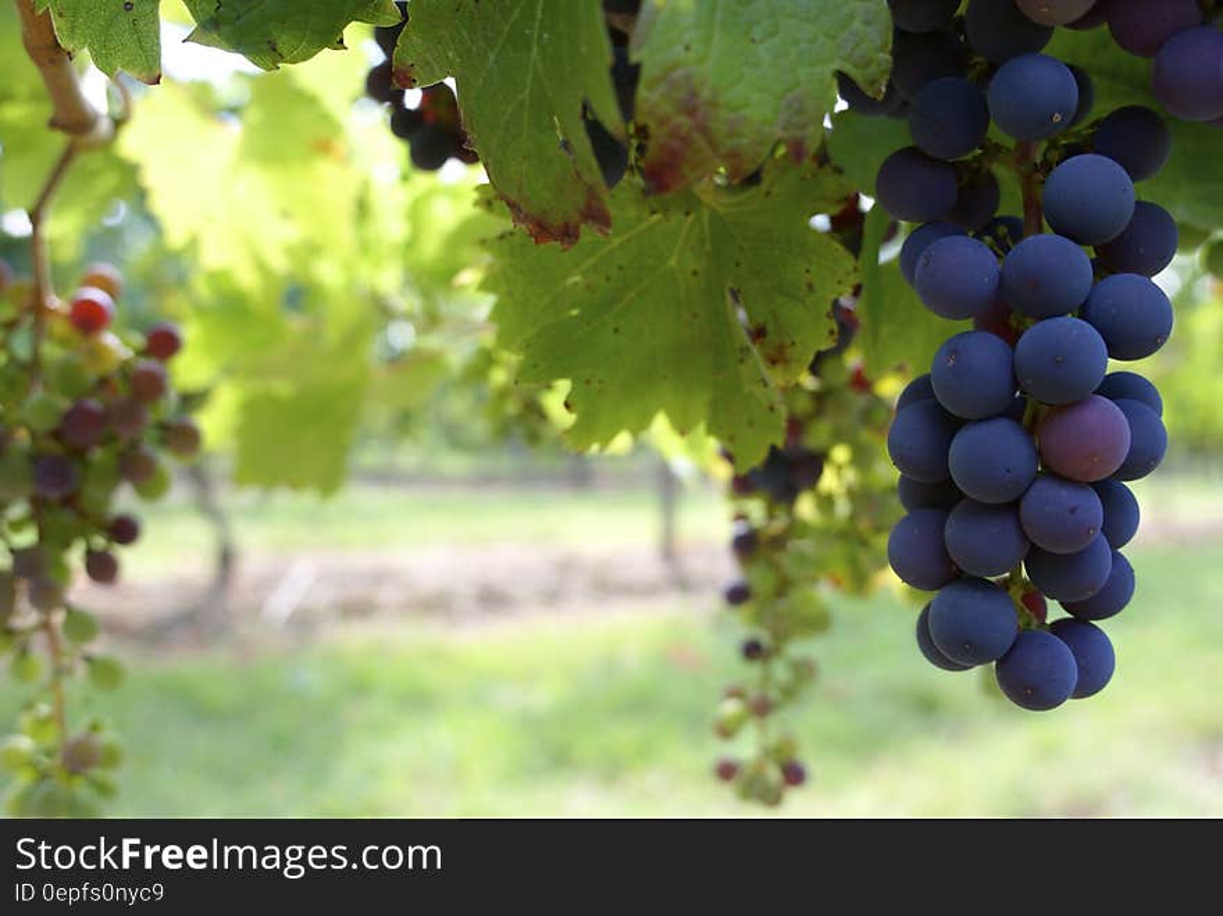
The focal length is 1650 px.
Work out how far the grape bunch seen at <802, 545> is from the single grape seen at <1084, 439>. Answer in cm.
~23.6 cm

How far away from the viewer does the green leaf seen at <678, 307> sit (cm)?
Looks like 33.1 cm.

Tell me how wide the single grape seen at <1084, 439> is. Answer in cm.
It's about 1.4 cm across.

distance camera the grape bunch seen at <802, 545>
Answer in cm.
Somewhere near 48.8 cm.

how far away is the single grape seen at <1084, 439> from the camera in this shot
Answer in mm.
Roughly 254 mm from the viewpoint.

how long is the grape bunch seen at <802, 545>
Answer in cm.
I'd say 17.8 cm.

